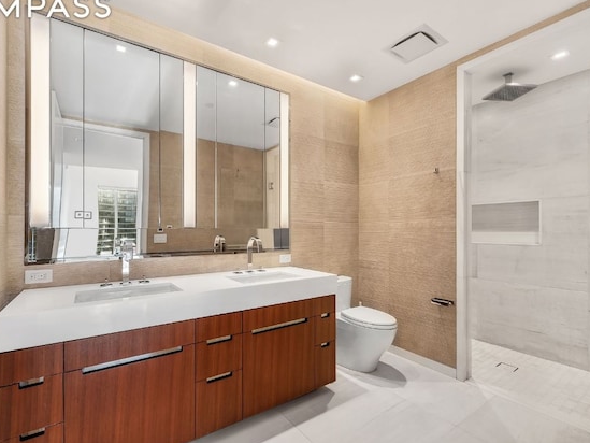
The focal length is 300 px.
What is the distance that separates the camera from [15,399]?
3.74 ft

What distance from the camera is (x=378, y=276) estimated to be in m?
3.03

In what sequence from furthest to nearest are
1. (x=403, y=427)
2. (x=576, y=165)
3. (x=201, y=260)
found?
1. (x=576, y=165)
2. (x=201, y=260)
3. (x=403, y=427)

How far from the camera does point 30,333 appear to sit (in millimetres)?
1162

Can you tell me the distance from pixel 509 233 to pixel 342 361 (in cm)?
208

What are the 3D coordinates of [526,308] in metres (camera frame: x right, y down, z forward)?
(2.15, 0.81, 2.96)

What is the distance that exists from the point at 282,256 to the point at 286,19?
176cm

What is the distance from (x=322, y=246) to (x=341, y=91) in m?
1.50

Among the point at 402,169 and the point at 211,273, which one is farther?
the point at 402,169

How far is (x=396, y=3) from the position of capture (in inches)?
71.1

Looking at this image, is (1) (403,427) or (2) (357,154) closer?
(1) (403,427)

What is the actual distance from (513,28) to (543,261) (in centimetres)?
197

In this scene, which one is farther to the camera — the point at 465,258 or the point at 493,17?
the point at 465,258

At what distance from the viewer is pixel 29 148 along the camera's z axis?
1.58 metres

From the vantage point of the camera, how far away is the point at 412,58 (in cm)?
239

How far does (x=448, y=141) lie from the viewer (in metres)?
2.52

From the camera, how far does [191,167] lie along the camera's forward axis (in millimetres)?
2161

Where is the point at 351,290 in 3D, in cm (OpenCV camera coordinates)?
(57, 70, 309)

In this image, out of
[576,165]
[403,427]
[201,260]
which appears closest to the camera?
[403,427]

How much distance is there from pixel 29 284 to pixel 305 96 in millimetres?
2526

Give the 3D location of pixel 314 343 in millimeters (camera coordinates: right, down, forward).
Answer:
(127, 837, 2091)

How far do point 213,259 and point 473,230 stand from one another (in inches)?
108

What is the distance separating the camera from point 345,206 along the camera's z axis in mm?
3134
